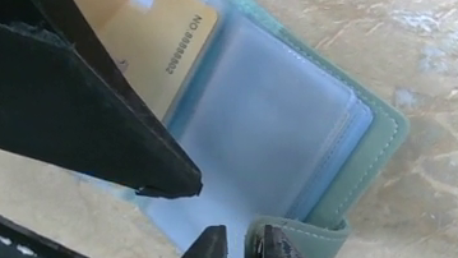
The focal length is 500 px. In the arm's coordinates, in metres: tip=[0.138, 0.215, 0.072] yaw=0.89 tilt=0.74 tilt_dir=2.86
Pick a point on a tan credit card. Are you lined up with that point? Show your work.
Tan credit card: at (153, 27)
Spot straight below the gripper: (273, 212)
Offset right in the image: about -0.048 m
Offset up in the image: about 0.064 m
Image right, in the arm's axes = (cos(yaw), sin(yaw)) = (cos(0.89), sin(0.89)) = (0.629, 0.777)
Image up, in the arm's axes = (-sin(yaw), cos(yaw)) = (-0.777, 0.629)
Move = offset right * image right + offset up * image up = -0.048 * (0.629, 0.777) + 0.064 * (-0.777, 0.629) = (-0.080, 0.003) m
New position = tip + move = (0.138, 0.215) + (-0.080, 0.003) = (0.058, 0.218) m
Length of the move = sqrt((-0.080)^2 + 0.003^2) = 0.080 m
Lined up (within 0.02 m)? 0.080 >= 0.02, so no
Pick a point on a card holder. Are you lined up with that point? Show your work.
Card holder: at (286, 138)
Spot straight below the gripper: (273, 212)
Offset right in the image: about 0.003 m
Offset up in the image: about 0.026 m
Image right, in the arm's axes = (cos(yaw), sin(yaw)) = (cos(0.89), sin(0.89)) = (0.629, 0.777)
Image up, in the arm's axes = (-sin(yaw), cos(yaw)) = (-0.777, 0.629)
Move = offset right * image right + offset up * image up = 0.003 * (0.629, 0.777) + 0.026 * (-0.777, 0.629) = (-0.018, 0.019) m
New position = tip + move = (0.138, 0.215) + (-0.018, 0.019) = (0.120, 0.234) m
Length of the move = sqrt((-0.018)^2 + 0.019^2) = 0.026 m
Lined up (within 0.02 m)? 0.026 >= 0.02, so no
